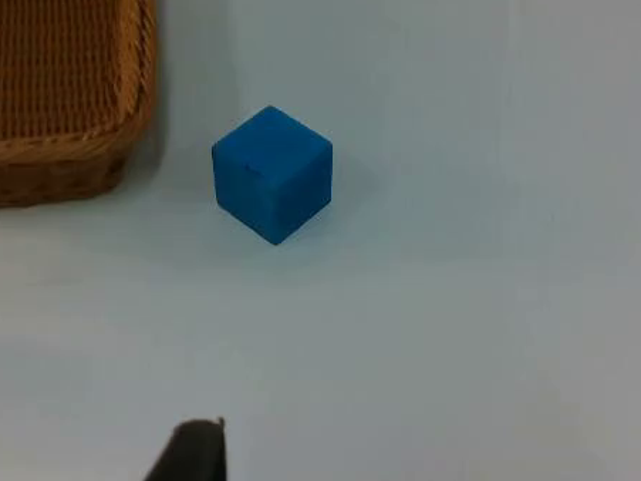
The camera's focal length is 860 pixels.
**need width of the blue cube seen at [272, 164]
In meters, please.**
0.072 m

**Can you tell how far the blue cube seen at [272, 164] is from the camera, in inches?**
18.7 in

